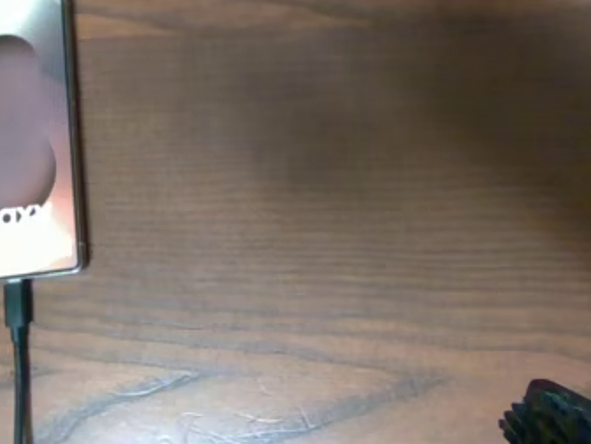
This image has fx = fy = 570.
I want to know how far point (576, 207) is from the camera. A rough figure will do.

approx. 30 cm

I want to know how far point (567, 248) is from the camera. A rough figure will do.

approx. 29 cm

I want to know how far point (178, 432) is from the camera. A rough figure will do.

approx. 27 cm

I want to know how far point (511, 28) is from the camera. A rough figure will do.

approx. 31 cm

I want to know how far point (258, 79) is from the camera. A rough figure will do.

approx. 30 cm

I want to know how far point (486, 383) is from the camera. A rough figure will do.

approx. 28 cm

